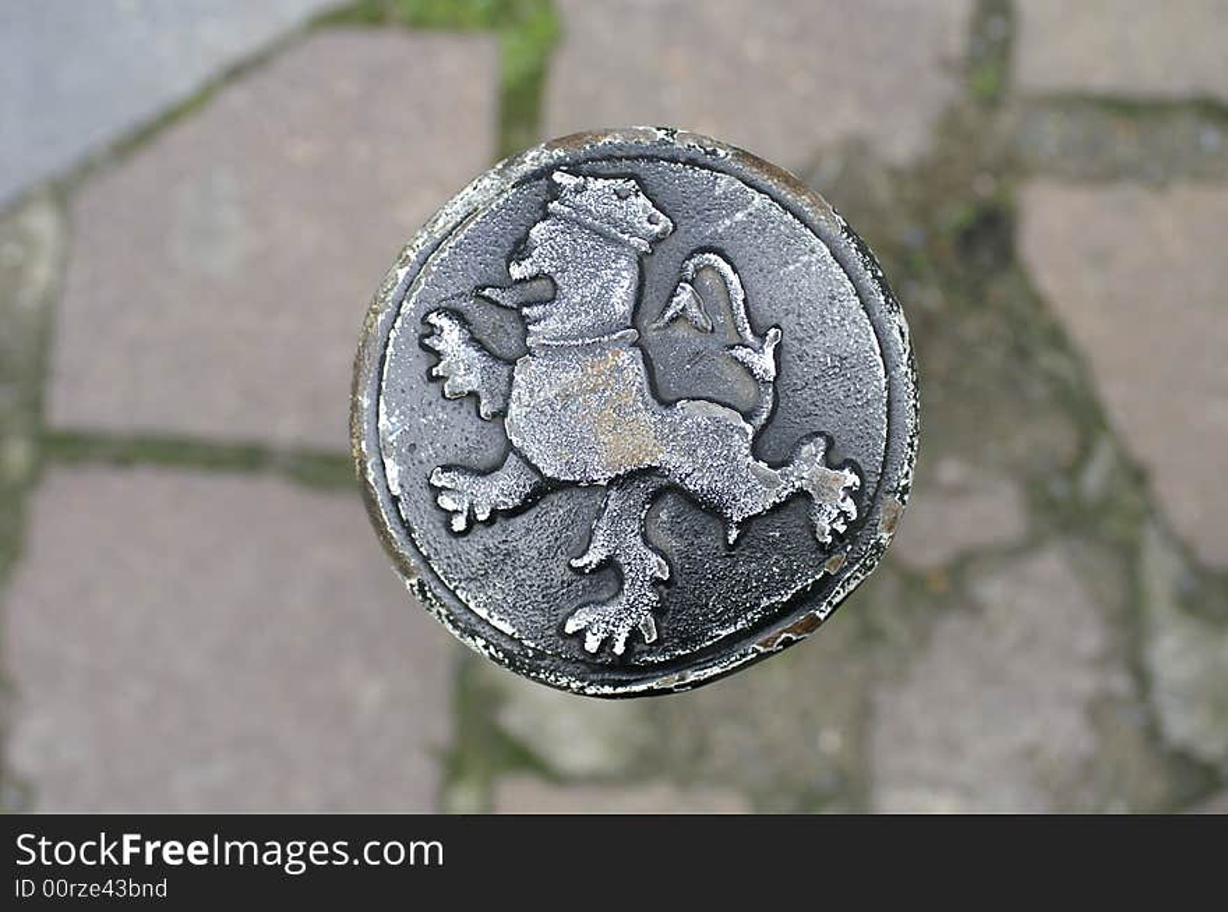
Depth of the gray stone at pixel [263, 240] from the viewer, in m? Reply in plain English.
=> The gray stone at pixel [263, 240] lies at roughly 0.992 m from the camera.
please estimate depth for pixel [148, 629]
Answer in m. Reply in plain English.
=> Pixel [148, 629] appears at a camera distance of 0.988 m.
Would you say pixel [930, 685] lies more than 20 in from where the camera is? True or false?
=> true
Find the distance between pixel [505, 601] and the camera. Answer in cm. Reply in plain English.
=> Pixel [505, 601] lies at roughly 70.1 cm from the camera.
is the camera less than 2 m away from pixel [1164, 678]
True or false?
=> true
